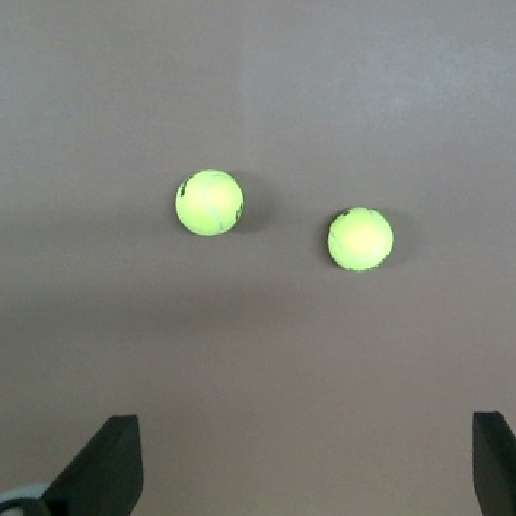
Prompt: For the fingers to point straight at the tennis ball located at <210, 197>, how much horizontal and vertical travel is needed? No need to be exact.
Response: Left by 0.12m, then up by 0.03m.

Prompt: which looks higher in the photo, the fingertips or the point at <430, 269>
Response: The point at <430, 269>.

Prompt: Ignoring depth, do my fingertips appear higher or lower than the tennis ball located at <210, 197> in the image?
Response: Lower.

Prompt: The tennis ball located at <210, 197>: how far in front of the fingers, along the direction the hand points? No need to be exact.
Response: Around 0.39m.

